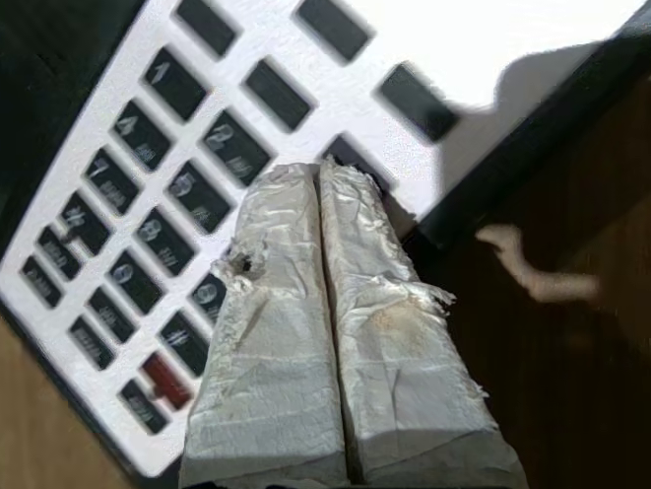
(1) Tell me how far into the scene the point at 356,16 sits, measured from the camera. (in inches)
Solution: Around 5.0 in.
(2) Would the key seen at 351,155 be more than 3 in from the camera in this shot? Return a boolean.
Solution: True
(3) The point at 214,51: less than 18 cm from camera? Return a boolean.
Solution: True
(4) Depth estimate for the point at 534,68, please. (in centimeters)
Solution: Roughly 11.8 cm from the viewpoint.
